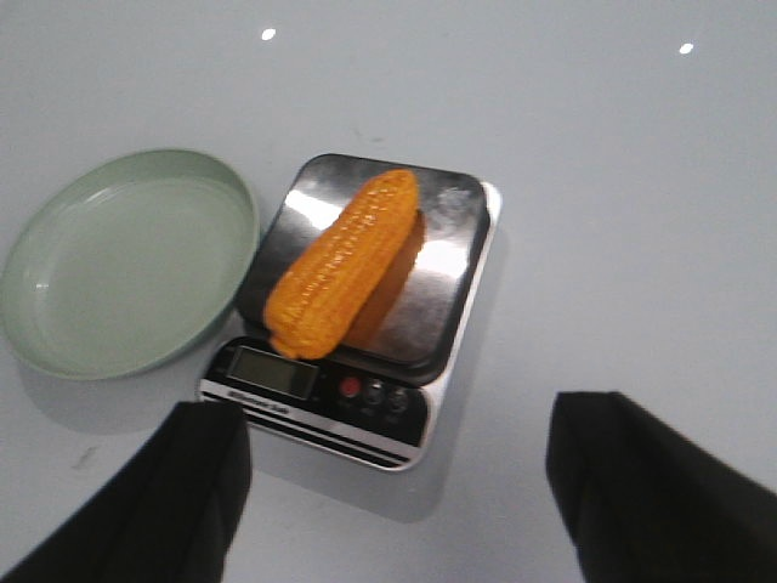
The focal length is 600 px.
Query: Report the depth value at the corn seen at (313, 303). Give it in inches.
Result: About 12.5 inches.
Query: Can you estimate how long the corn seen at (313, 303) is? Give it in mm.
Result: About 131 millimetres.
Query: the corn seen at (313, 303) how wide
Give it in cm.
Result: About 4.3 centimetres.
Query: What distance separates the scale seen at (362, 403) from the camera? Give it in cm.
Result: About 33.9 centimetres.
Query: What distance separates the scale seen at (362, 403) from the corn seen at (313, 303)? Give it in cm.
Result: About 6.7 centimetres.
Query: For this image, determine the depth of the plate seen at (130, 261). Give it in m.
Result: About 0.449 metres.
